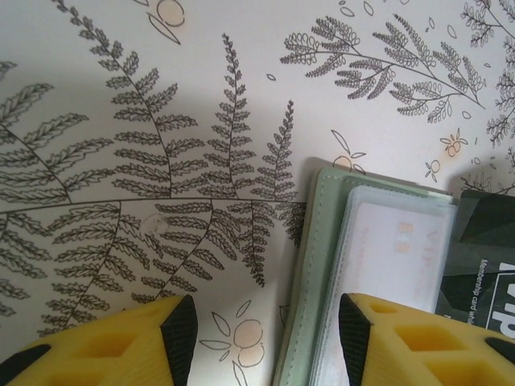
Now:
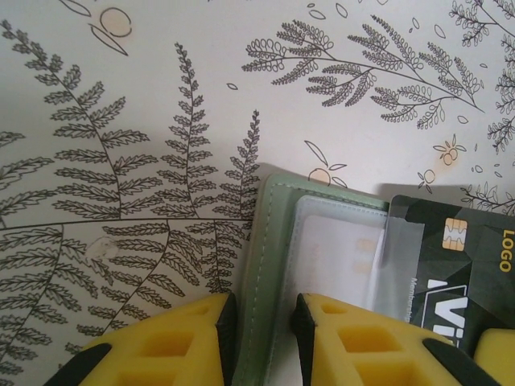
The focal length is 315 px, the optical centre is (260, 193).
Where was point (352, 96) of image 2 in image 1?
[373, 89]
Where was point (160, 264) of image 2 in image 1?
[204, 239]
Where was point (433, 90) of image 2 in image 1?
[443, 87]
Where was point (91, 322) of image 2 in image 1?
[143, 291]
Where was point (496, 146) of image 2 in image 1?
[493, 140]
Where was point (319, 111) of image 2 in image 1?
[344, 103]
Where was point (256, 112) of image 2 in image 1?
[291, 102]
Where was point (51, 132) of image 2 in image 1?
[112, 115]
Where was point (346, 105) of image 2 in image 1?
[368, 98]
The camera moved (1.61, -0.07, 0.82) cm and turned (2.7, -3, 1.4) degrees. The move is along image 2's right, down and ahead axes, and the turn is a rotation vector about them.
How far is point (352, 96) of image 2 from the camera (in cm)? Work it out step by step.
In image 1: (373, 89)
Lens distortion: small
Without the rotation = (373, 89) rotated by (-2.7, 3, -1.4) degrees = (388, 100)
Parallax in x = 388 - 352 = 36 px
Pixels from centre = 388 - 260 = 128 px
Depth = (focal length · move right - pixels from centre · move ahead) / parallax = (315 · 1.61 - 128 · 0.82) / 36 = (507.15 - 104.96) / 36 = 402.19 / 36 = 11.2 cm
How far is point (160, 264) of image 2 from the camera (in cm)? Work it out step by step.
In image 1: (204, 239)
Lens distortion: small
Without the rotation = (204, 239) rotated by (-2.7, 3, -1.4) degrees = (222, 255)
Parallax in x = 222 - 160 = 62 px
Pixels from centre = 222 - 260 = -38 px
Depth = (focal length · move right - pixels from centre · move ahead) / parallax = (315 · 1.61 - (-38) · 0.82) / 62 = (507.15 - (-31.16)) / 62 = 538.31 / 62 = 8.7 cm
